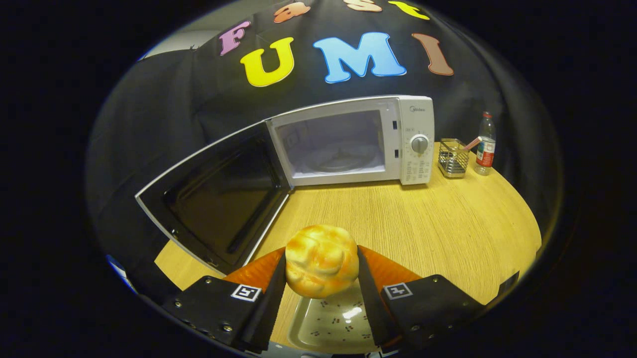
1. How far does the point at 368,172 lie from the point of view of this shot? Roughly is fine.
about 39 centimeters
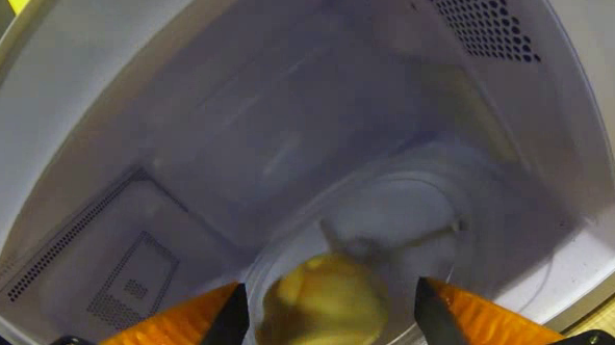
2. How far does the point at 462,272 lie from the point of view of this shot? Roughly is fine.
about 15 centimeters
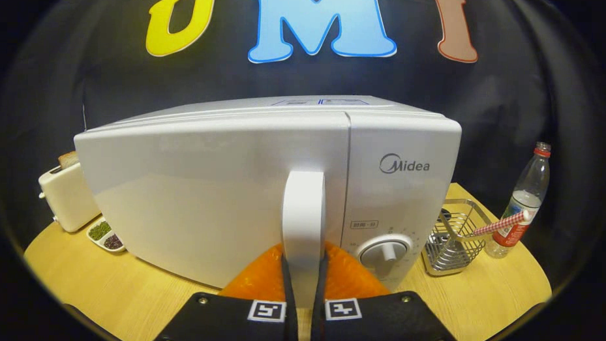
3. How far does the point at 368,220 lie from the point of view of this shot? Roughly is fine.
about 13 centimeters
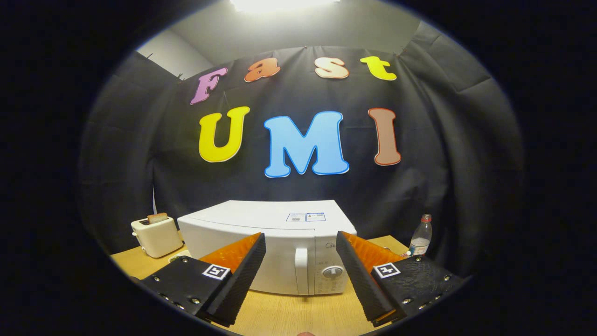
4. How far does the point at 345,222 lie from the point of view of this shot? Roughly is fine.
about 27 centimeters
